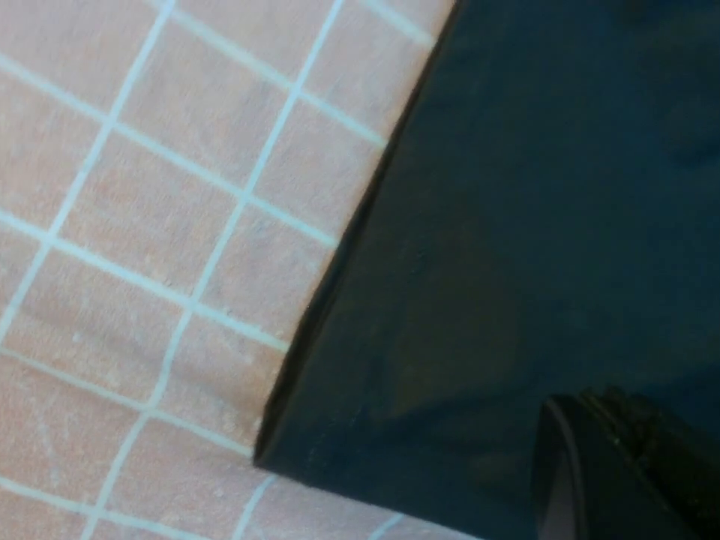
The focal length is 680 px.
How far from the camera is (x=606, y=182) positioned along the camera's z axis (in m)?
0.280

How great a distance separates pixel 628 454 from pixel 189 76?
0.586 feet

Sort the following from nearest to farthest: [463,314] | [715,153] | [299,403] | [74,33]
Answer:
[74,33], [299,403], [463,314], [715,153]

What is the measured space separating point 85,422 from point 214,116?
107 mm

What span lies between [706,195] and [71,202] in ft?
0.833

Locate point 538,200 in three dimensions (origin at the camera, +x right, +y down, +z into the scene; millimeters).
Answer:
(70, -27, 269)

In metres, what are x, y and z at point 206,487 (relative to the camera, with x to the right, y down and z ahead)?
(-0.052, 0.074, 0.228)

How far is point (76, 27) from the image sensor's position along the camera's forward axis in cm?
20.7

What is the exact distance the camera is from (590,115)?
276mm

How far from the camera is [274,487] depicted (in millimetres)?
236

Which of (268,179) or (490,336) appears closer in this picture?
(268,179)

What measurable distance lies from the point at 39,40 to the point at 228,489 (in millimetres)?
156

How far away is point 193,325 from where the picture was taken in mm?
224

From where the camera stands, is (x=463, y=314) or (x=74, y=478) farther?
(x=463, y=314)

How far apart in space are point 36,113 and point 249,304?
8.9 cm

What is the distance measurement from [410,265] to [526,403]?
7.1cm

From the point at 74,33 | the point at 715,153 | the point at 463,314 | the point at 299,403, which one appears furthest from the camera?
the point at 715,153

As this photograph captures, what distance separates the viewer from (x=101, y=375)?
0.213 meters

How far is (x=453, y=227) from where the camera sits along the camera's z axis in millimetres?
255

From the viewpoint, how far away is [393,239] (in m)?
0.246

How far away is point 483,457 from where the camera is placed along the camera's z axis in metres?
0.253

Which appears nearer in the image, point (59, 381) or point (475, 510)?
point (59, 381)

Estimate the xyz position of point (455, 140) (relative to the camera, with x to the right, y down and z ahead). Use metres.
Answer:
(0.036, -0.048, 0.255)
